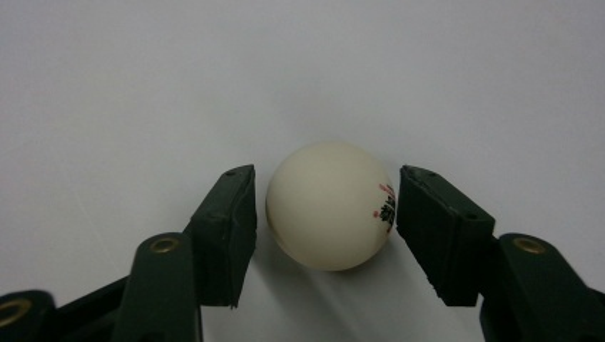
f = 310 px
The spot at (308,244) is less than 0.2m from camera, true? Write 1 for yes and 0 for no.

1

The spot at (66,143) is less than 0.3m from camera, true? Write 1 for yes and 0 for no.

1

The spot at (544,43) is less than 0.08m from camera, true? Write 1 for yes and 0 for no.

0

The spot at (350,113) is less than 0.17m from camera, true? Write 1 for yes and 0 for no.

1

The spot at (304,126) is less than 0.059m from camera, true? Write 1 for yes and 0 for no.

0

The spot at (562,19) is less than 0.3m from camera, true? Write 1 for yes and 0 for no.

1

